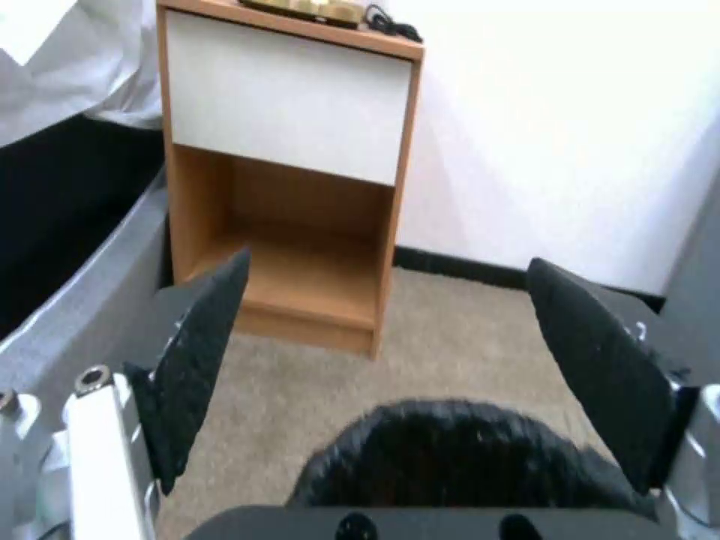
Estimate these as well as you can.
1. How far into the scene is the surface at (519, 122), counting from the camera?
901 millimetres
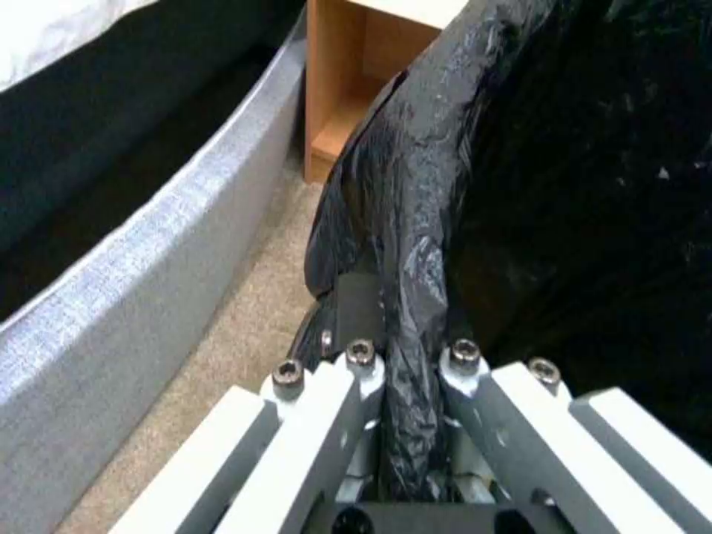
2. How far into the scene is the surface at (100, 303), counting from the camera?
324 millimetres
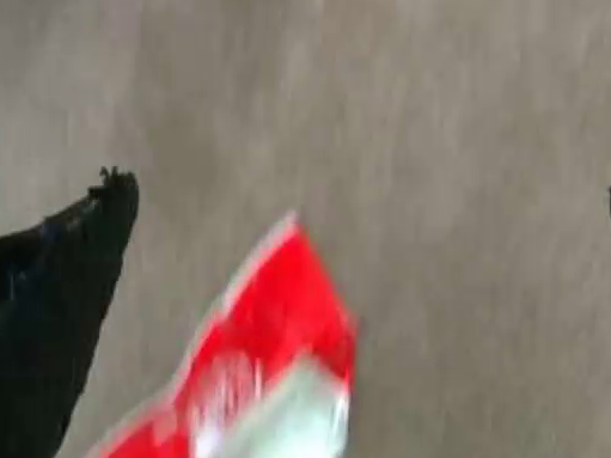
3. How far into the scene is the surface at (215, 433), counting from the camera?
318 millimetres
